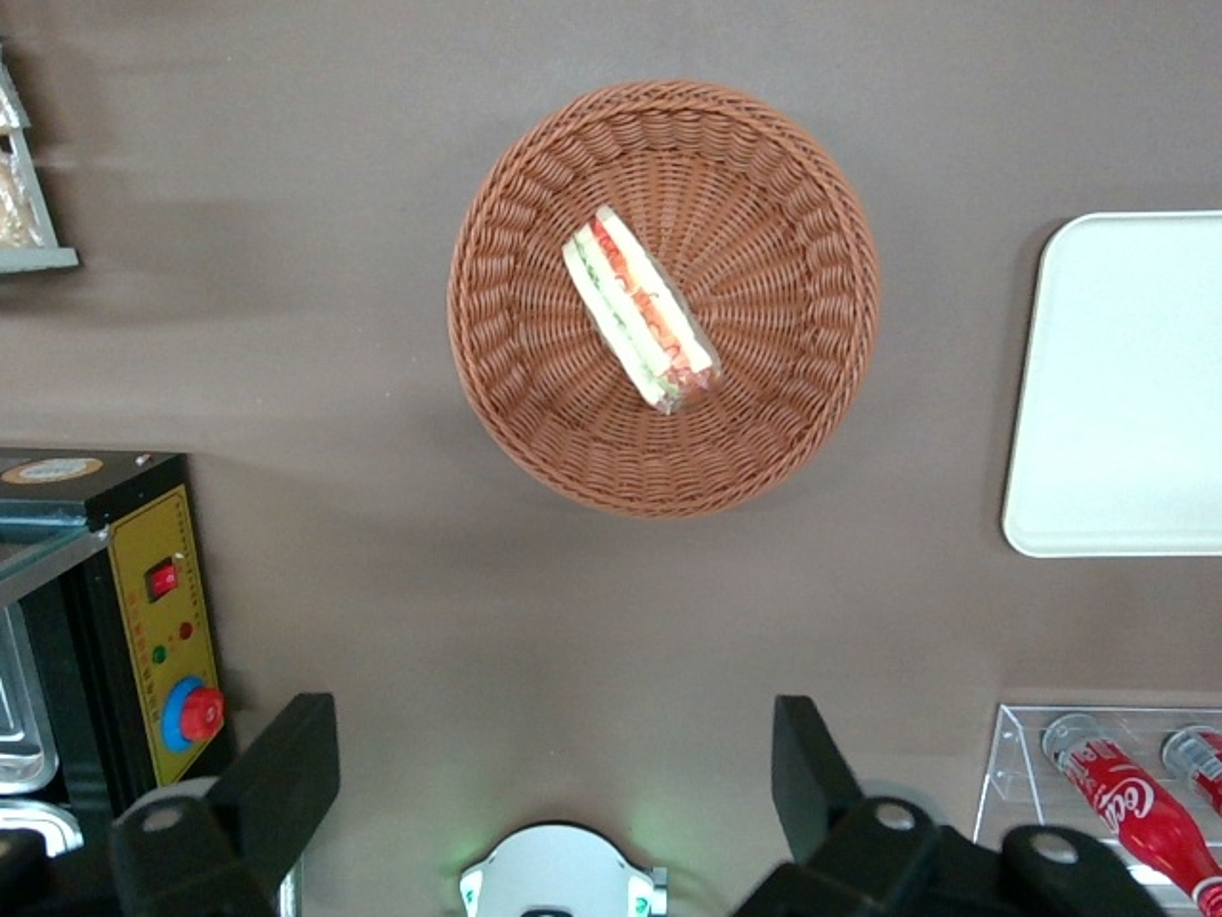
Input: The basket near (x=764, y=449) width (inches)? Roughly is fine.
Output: 11 in
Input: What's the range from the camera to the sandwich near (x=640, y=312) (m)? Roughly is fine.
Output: 0.46 m
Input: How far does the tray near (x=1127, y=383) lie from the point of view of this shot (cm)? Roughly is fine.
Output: 57 cm
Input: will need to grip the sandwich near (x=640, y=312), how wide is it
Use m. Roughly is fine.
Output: 0.05 m
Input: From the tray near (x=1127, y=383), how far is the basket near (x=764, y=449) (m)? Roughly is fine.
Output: 0.29 m
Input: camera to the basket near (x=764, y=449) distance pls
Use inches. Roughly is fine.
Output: 22 in
